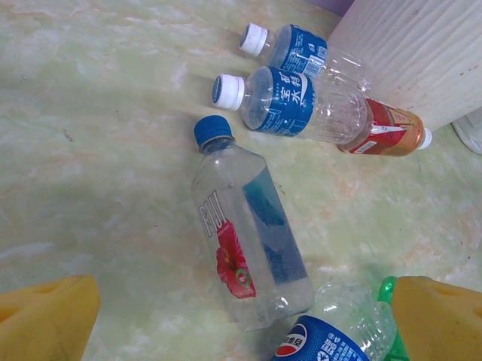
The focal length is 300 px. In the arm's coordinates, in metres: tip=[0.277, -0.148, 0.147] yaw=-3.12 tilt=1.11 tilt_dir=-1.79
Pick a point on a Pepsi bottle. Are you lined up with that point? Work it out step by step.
Pepsi bottle: at (331, 335)
Where the gripper would land if lowered straight down: (159, 316)
Offset right in the image ≈ 0.100 m
Offset up in the image ≈ -0.010 m
Image right, in the arm's axes = (cos(yaw), sin(yaw)) = (cos(-3.12), sin(-3.12)) = (-1.000, -0.022)
Image up, in the arm's axes = (-sin(yaw), cos(yaw)) = (0.022, -1.000)
Move = offset right · image right + offset up · image up = 0.100 · (-1.000, -0.022) + (-0.010) · (0.022, -1.000) = (-0.100, 0.008) m
Goal = tip + move = (0.277, -0.148) + (-0.100, 0.008) = (0.177, -0.140) m
Distance to move = √((-0.100)² + 0.008²) = 0.100 m
Lined up (within 0.02 m)? 0.100 ≥ 0.02, so no
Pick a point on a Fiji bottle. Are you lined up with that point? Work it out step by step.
Fiji bottle: at (248, 241)
Where the gripper would land if lowered straight down: (159, 316)
Offset right in the image ≈ 0.039 m
Offset up in the image ≈ 0.042 m
Image right, in the arm's axes = (cos(yaw), sin(yaw)) = (cos(-3.12), sin(-3.12)) = (-1.000, -0.022)
Image up, in the arm's axes = (-sin(yaw), cos(yaw)) = (0.022, -1.000)
Move = offset right · image right + offset up · image up = 0.039 · (-1.000, -0.022) + 0.042 · (0.022, -1.000) = (-0.038, -0.043) m
Goal = tip + move = (0.277, -0.148) + (-0.038, -0.043) = (0.239, -0.191) m
Distance to move = √((-0.038)² + (-0.043)²) = 0.057 m
Lined up (within 0.02 m)? 0.057 ≥ 0.02, so no
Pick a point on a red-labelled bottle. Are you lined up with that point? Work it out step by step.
Red-labelled bottle: at (381, 131)
Where the gripper would land if lowered straight down: (159, 316)
Offset right in the image ≈ 0.196 m
Offset up in the image ≈ 0.189 m
Image right, in the arm's axes = (cos(yaw), sin(yaw)) = (cos(-3.12), sin(-3.12)) = (-1.000, -0.022)
Image up, in the arm's axes = (-sin(yaw), cos(yaw)) = (0.022, -1.000)
Move = offset right · image right + offset up · image up = 0.196 · (-1.000, -0.022) + 0.189 · (0.022, -1.000) = (-0.192, -0.193) m
Goal = tip + move = (0.277, -0.148) + (-0.192, -0.193) = (0.085, -0.341) m
Distance to move = √((-0.192)² + (-0.193)²) = 0.272 m
Lined up (within 0.02 m)? 0.272 ≥ 0.02, so no
